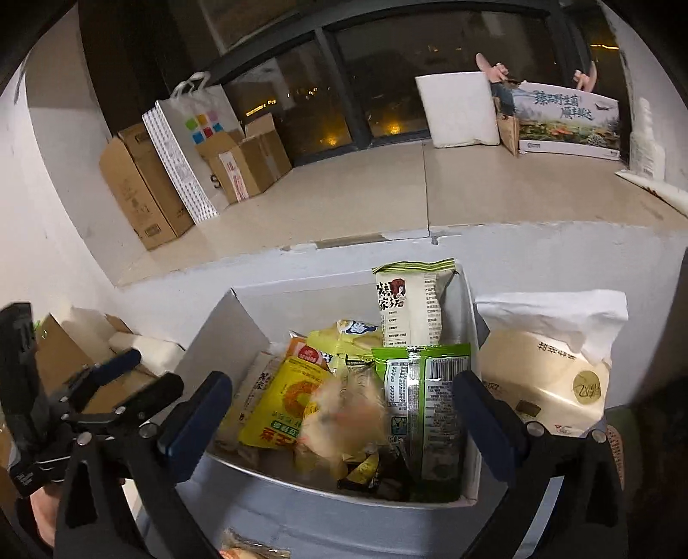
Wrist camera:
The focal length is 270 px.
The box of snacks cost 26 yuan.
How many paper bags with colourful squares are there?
There is one.
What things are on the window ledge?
Cardboard boxes, a paper bag, a white bottle
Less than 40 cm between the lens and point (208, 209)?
no
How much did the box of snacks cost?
It cost 26 yuan.
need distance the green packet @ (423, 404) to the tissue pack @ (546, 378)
around 10.5 cm
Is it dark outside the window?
Yes, it's dark.
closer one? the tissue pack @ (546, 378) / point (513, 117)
the tissue pack @ (546, 378)
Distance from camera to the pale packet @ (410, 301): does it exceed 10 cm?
yes
